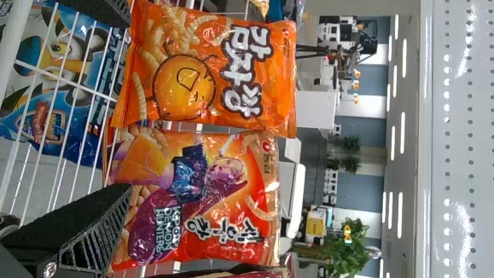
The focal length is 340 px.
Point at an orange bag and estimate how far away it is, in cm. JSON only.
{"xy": [200, 67], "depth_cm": 40.3}
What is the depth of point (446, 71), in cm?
42.2
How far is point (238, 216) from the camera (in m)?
0.401
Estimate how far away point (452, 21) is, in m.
0.433
